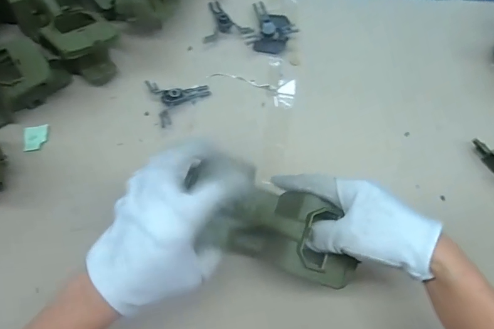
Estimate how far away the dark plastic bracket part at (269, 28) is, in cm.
52.2
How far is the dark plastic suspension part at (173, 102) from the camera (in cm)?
47.9
